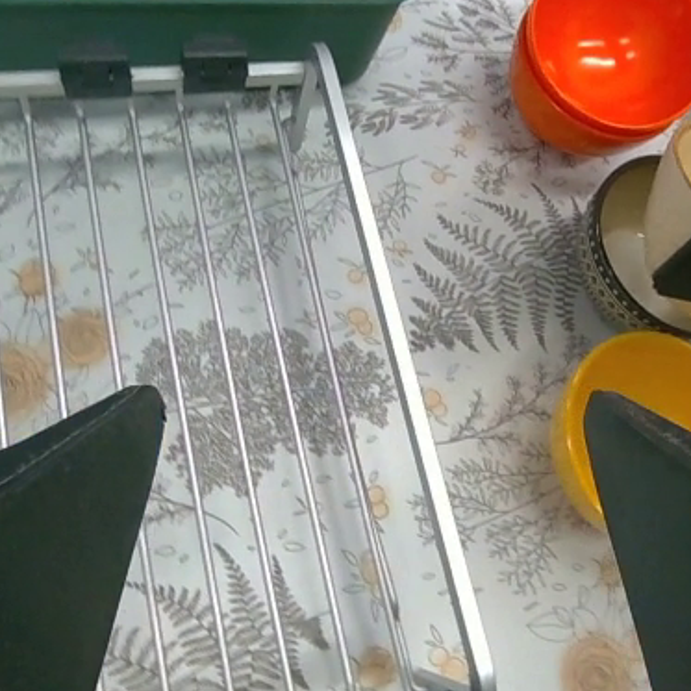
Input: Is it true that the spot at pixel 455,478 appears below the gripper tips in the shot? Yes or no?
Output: yes
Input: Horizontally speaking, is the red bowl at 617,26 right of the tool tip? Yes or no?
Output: yes
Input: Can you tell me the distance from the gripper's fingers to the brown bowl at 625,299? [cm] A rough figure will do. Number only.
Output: 27
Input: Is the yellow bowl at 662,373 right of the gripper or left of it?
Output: right
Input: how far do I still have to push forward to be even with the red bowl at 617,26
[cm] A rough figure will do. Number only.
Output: 34
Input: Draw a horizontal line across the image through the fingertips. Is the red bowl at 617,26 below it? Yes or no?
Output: no
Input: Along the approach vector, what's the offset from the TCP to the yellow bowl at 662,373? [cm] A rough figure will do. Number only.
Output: 14
